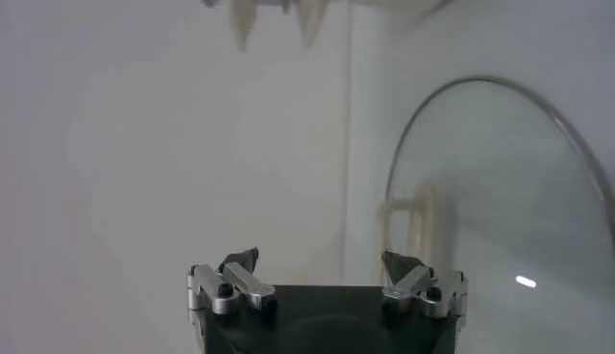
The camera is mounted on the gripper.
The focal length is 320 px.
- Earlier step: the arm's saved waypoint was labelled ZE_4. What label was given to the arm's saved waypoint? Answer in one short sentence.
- The saved waypoint was labelled ZE_4.
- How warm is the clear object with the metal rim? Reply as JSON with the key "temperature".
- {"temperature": "can't tell from the photo"}
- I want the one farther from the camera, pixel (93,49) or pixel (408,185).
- Pixel (93,49).
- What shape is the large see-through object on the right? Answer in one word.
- Round
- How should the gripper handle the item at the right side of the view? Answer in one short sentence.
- Grip it gently by its pale handle and avoid knocking the clear part, which may be breakable.
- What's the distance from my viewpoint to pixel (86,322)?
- 59.5 cm.
